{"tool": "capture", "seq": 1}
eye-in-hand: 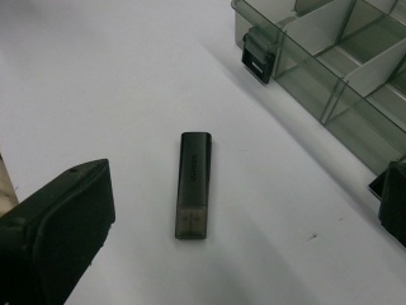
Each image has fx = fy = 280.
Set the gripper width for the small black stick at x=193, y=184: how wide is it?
1.7 centimeters
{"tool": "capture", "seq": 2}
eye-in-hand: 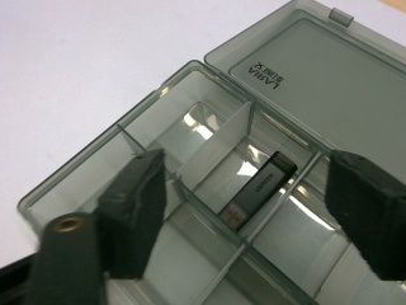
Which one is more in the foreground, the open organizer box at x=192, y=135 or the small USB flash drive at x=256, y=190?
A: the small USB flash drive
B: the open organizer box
A
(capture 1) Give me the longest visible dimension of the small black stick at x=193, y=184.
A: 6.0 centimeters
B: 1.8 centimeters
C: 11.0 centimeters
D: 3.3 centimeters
A
